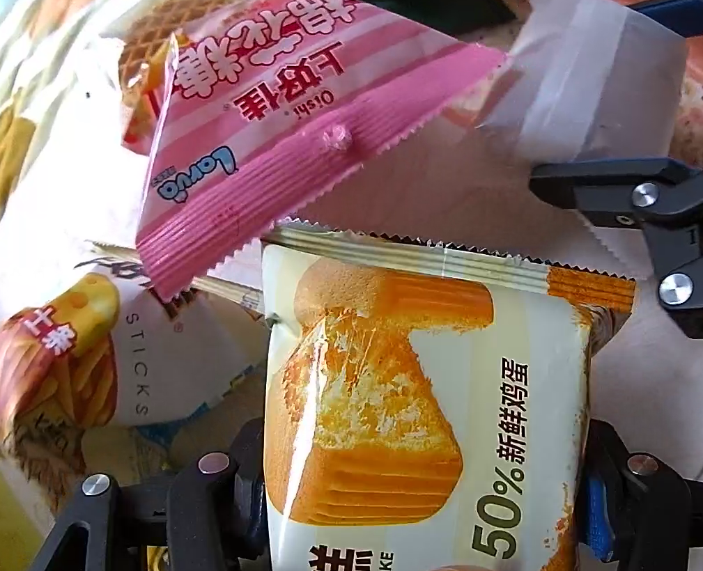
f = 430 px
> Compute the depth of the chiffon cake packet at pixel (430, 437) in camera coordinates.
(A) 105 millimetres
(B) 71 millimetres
B
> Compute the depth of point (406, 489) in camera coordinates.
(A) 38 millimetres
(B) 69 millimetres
B
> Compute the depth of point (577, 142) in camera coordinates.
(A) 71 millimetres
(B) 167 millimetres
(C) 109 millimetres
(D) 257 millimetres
C
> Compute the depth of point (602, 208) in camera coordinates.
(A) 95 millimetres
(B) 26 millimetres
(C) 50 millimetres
A
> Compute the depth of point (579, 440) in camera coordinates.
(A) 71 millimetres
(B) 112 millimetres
A
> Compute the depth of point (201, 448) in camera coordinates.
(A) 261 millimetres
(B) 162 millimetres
B
